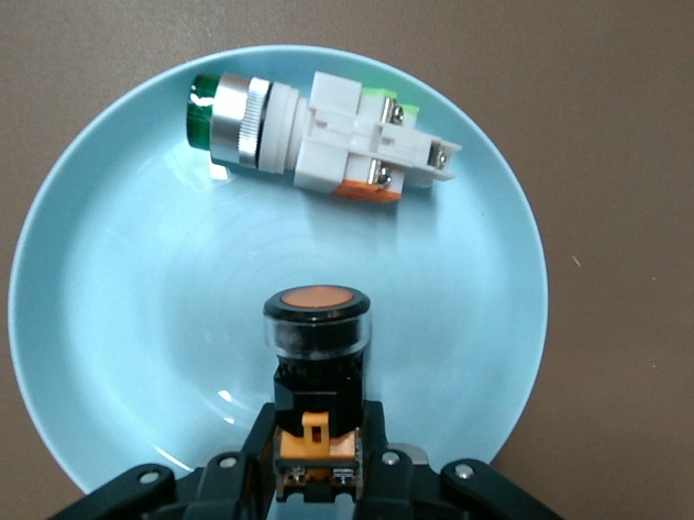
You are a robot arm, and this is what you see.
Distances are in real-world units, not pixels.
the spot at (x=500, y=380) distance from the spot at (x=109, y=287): 15 cm
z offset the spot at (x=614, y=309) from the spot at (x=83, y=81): 4 cm
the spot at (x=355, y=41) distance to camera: 16 cm
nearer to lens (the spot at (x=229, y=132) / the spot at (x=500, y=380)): The spot at (x=229, y=132)
